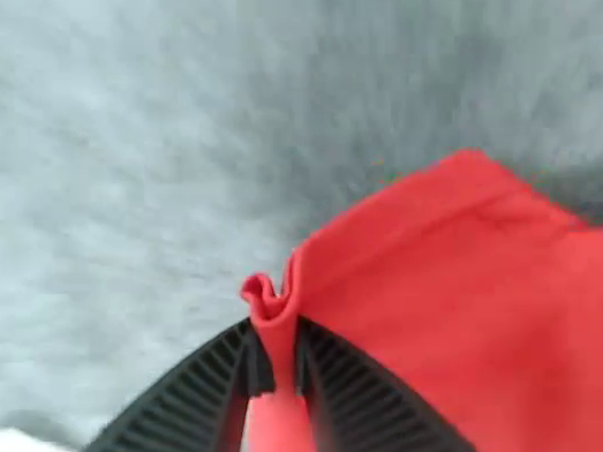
- which one closer to camera, the point at [479, 14] or the point at [329, 340]? Tell me briefly.
- The point at [329, 340] is closest.
- Depth estimate for the point at [375, 72], please. A rough figure will do. Tell me briefly.
- 16 centimeters, roughly.
- What is the distance between the camera and the point at [477, 100]? A rough figure will do. Tell me briefly.
- The camera is 16 centimeters from the point at [477, 100].
- Where along the depth axis is the point at [230, 189], counting from the camera? A rough figure will do. Tell me briefly.
- Roughly 17 centimeters from the viewpoint.
